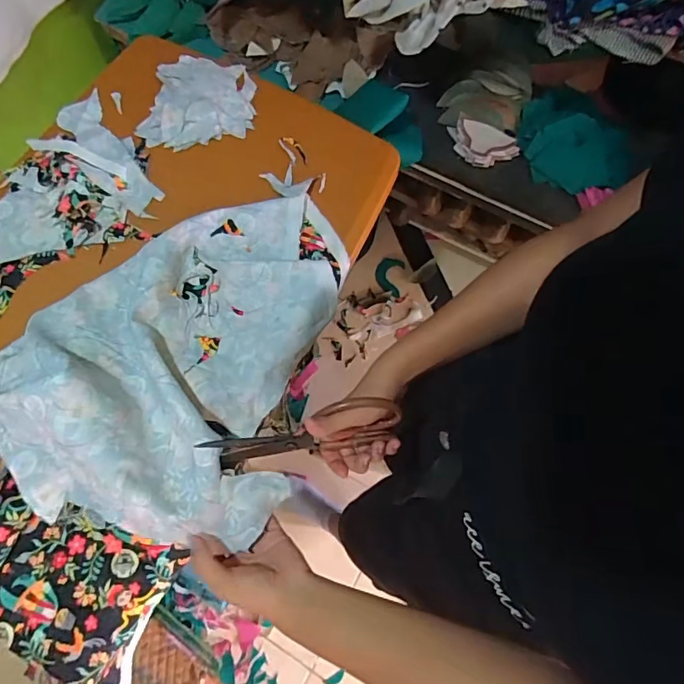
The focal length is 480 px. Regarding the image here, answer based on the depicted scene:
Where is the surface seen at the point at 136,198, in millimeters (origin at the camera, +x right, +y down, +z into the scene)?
(-284, -202, 618)

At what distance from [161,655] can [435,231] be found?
3.488 feet

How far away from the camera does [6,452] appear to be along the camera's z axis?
50.1cm

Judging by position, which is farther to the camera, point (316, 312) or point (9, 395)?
point (316, 312)

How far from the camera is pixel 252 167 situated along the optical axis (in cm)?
66.5

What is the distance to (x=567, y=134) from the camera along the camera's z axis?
0.783 m

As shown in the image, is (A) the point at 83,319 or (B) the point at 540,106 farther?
(B) the point at 540,106

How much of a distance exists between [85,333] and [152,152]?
283mm

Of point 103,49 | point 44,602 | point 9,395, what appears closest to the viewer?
point 9,395

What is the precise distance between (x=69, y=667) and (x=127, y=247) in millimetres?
464

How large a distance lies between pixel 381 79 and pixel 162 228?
0.469 metres

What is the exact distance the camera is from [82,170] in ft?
1.978

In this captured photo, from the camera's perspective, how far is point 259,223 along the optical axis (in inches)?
24.17

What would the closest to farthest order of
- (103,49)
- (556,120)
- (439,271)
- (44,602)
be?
1. (44,602)
2. (556,120)
3. (103,49)
4. (439,271)

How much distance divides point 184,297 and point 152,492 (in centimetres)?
24.2

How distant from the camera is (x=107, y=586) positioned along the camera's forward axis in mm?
509

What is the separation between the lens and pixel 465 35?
2.715 ft

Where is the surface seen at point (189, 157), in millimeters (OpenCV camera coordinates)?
(-221, -269, 649)

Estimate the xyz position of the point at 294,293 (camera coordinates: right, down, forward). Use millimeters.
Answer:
(-61, -64, 580)

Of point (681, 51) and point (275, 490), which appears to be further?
point (681, 51)

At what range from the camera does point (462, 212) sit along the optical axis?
0.968 m

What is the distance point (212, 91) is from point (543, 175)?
1.799 ft

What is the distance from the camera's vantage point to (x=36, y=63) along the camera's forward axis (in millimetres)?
823
